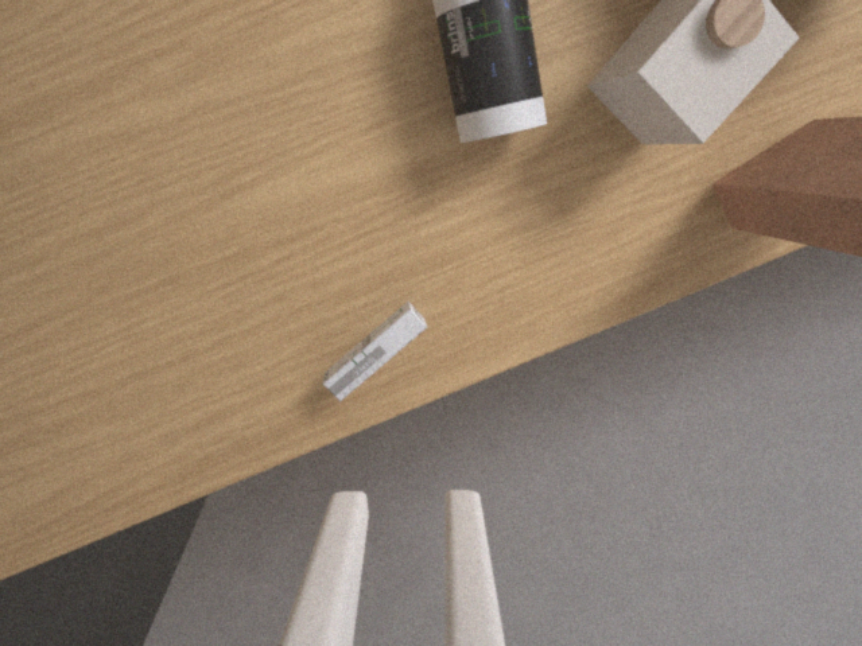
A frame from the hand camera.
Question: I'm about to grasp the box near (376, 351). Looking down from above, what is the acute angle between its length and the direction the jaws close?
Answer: Roughly 39 deg.

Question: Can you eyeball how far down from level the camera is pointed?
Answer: Roughly 73 deg.

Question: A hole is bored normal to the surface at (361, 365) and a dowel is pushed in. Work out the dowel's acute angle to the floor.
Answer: Roughly 89 deg.

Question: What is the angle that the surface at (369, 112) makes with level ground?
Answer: Roughly 0 deg.

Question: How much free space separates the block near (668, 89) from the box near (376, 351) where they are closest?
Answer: Roughly 0.178 metres.

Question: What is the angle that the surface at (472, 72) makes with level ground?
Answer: Roughly 38 deg.

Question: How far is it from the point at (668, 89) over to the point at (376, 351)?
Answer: Roughly 0.226 metres.

